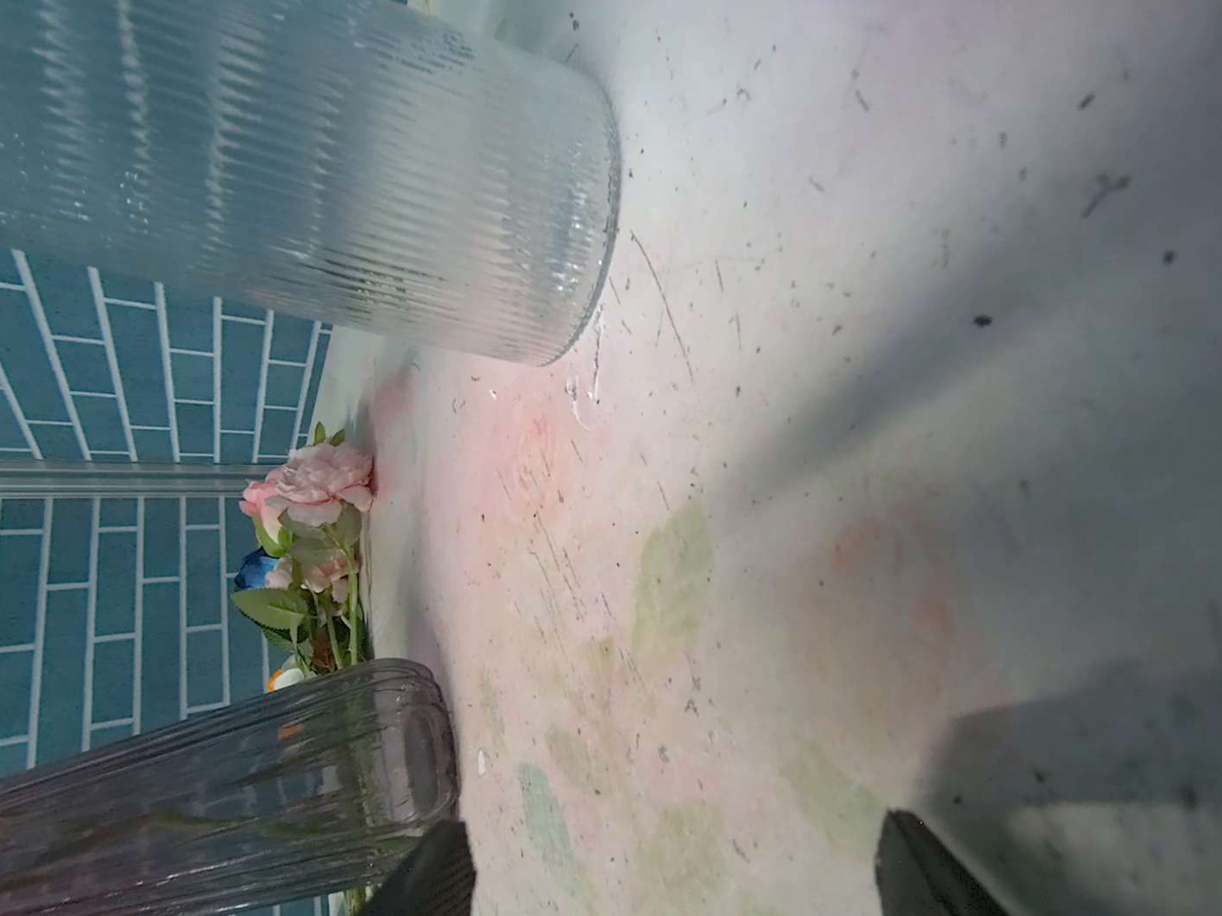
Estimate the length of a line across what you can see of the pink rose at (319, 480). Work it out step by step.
True size ≈ 5.5 cm
Endpoints: (319, 444), (319, 525)
Size in the image = 525 - 444 = 81 px
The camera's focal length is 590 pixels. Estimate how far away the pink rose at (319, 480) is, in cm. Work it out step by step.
Depth = focal length * true size / size in the image = 590 * 5.5 / 81 = 40.1 cm
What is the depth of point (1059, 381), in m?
0.09
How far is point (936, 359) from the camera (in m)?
0.10
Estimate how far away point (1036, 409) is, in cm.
8.8
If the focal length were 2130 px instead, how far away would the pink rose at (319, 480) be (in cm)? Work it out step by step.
Depth = focal length * true size / size in the image = 2130 * 5.5 / 81 = 144.6 cm
